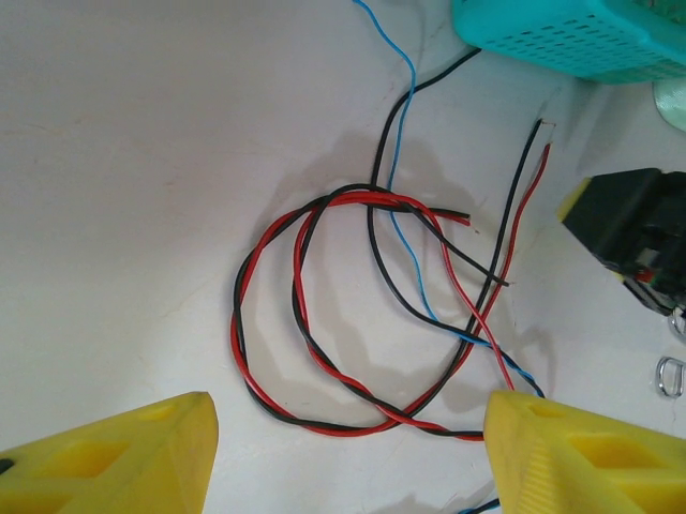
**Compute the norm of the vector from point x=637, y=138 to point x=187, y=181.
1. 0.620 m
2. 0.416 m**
2

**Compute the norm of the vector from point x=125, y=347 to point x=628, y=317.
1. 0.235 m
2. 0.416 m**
2

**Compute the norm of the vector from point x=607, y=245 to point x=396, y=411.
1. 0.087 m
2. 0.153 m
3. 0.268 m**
2

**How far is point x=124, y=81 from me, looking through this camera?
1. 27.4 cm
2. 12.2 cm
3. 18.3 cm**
3

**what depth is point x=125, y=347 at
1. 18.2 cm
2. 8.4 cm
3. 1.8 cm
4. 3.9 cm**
1

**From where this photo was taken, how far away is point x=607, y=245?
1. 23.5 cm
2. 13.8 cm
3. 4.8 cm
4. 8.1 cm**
1

